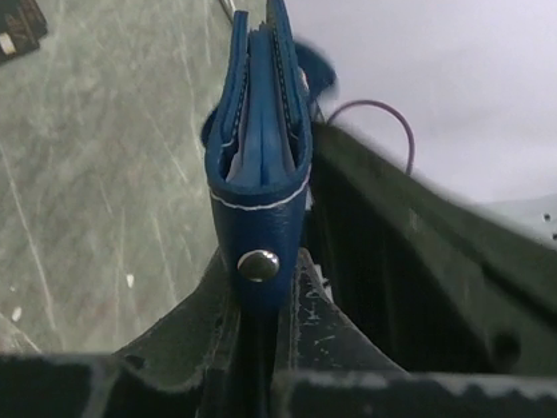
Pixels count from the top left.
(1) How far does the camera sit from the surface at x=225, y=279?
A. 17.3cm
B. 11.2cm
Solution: B
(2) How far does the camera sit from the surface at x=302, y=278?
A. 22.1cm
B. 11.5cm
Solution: B
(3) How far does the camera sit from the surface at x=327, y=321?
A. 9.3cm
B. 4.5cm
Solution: A
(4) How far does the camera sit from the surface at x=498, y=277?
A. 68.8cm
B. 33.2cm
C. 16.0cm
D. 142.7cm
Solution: C
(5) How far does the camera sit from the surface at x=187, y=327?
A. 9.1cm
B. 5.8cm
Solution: A
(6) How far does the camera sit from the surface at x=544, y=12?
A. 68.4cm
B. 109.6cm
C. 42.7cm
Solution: A
